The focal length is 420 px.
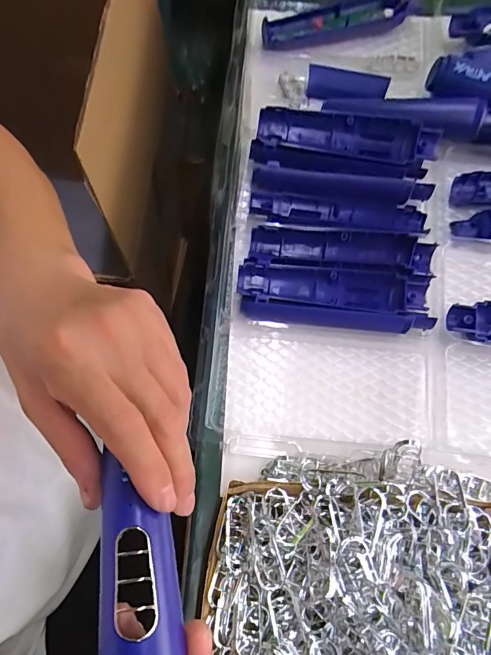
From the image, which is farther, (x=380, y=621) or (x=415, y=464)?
(x=415, y=464)

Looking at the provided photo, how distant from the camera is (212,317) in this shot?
1.291 feet

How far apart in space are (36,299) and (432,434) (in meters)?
0.327

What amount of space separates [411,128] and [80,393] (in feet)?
1.399

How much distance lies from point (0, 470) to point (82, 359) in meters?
0.183

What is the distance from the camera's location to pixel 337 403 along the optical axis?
0.388 m

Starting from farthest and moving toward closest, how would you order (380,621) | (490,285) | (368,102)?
(368,102) → (490,285) → (380,621)

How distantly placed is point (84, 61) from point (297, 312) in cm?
50.5

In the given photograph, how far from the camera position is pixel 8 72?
710mm

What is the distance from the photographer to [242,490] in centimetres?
30.5

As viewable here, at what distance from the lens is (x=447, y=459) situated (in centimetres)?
34.5

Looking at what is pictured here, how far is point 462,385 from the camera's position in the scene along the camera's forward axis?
0.398 metres

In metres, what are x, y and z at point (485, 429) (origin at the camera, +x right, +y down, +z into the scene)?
(0.204, 0.097, 0.371)

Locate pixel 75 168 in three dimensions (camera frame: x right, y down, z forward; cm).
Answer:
(-27.9, -22.4, 75.5)

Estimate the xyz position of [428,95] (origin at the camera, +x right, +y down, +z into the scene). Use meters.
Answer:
(0.173, -0.202, 0.523)

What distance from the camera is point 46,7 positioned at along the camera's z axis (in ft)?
2.143

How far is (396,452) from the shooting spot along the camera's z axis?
330 millimetres

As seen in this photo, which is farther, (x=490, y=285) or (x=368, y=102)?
(x=368, y=102)

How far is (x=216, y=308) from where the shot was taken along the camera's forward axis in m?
0.395

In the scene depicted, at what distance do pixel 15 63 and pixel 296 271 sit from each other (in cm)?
55.6

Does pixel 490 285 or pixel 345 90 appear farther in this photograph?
pixel 345 90

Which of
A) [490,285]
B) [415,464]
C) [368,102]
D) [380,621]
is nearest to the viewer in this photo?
[380,621]

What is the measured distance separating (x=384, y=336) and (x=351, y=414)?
81 millimetres
